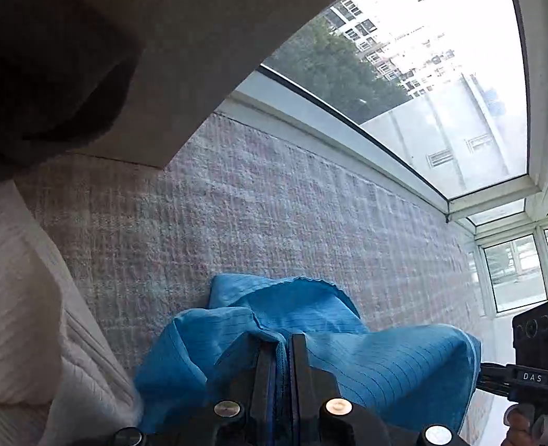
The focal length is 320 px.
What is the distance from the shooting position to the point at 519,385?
209mm

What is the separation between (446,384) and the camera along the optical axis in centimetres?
12.5

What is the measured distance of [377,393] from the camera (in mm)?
104

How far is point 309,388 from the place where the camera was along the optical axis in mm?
76

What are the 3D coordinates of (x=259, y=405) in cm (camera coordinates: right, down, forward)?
(-0.4, 4.4, 6.9)

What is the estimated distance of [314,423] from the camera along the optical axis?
0.209 ft

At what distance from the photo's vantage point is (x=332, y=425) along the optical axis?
0.06 metres

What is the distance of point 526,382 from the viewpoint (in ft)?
0.67

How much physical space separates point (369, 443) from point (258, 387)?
3.4 cm

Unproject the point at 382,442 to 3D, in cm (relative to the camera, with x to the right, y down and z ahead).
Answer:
(2.3, 4.5, 5.3)

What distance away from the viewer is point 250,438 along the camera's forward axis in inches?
2.37

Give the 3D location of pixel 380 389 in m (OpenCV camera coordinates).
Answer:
(0.041, 0.063, 0.105)

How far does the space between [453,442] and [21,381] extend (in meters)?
0.12

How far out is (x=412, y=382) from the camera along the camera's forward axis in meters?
0.12
